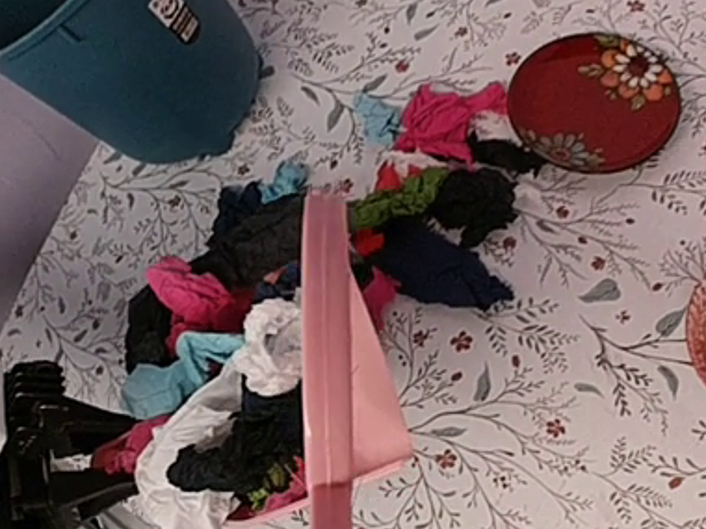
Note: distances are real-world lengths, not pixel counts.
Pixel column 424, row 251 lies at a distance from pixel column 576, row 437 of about 20.2 centimetres.
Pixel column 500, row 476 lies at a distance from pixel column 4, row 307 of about 71.0 centimetres.
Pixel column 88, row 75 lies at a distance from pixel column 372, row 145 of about 28.0 centimetres.
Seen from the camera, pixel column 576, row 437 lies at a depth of 44.4 centimetres.
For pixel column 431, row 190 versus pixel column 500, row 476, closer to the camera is pixel column 500, row 476.
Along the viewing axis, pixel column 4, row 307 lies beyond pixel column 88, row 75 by 28.8 centimetres.
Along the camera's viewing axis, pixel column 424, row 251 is 54.3 centimetres out.
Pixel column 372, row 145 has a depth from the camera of 62.2 centimetres.
